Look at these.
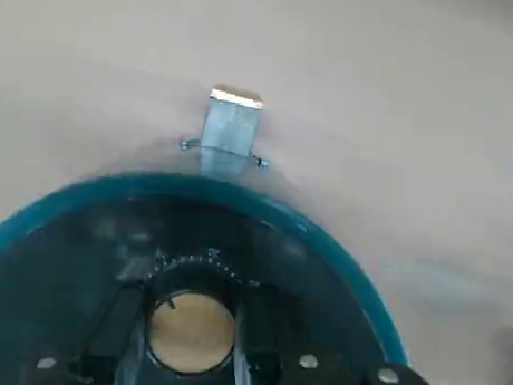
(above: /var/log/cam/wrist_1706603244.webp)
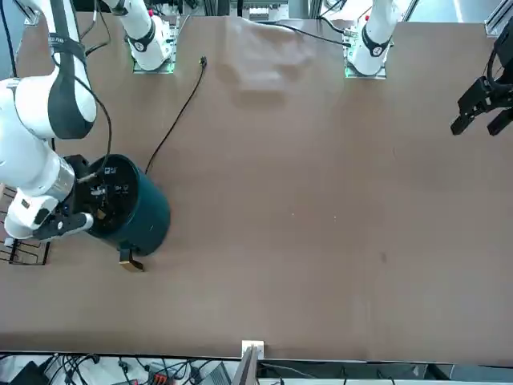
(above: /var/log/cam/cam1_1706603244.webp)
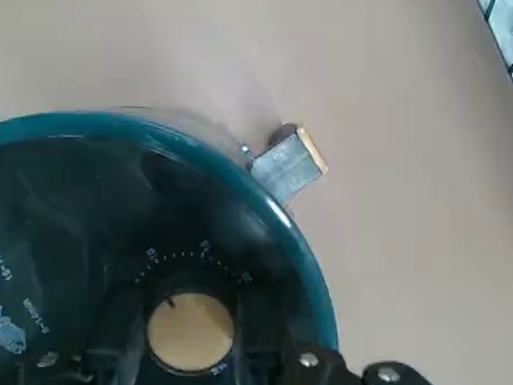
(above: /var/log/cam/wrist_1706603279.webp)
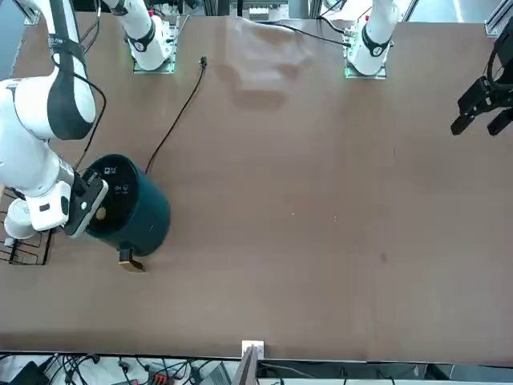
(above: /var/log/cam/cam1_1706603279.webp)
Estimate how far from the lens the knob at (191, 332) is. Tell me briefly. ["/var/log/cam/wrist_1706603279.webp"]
Somewhere near 15.2cm.
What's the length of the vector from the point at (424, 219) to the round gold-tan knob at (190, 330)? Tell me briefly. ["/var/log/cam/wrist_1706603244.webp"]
Just about 35.3cm.
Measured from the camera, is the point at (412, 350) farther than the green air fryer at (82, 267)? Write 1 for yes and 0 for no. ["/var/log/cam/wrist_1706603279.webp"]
1
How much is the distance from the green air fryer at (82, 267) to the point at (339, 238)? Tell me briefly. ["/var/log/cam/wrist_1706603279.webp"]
Roughly 32.2cm in a straight line.
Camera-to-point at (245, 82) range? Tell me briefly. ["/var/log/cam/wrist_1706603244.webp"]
Its depth is about 41.6cm.
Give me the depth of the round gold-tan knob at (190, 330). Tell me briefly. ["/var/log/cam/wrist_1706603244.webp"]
I'd say 15.3cm.
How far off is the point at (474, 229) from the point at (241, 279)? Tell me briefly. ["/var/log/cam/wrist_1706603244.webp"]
Straight line: 36.0cm.
